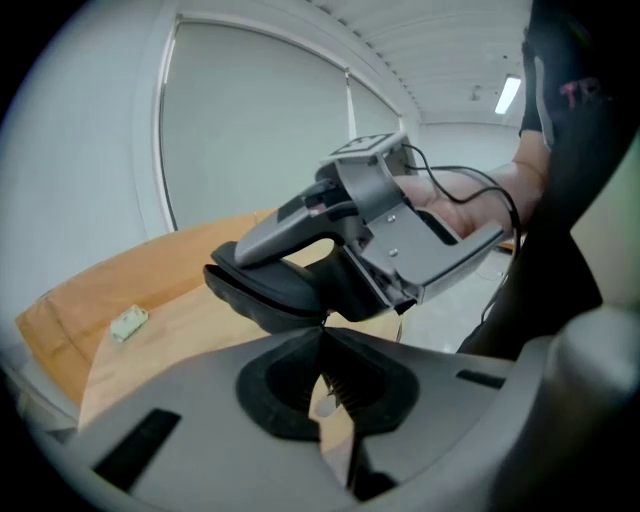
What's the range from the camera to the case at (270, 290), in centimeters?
12.0 cm, roughly.

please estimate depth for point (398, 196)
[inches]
3.8 in from the camera.

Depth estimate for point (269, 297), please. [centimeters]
Point (269, 297) sits about 12.0 cm away.

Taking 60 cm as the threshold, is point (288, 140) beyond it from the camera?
yes

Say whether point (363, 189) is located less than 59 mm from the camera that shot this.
no

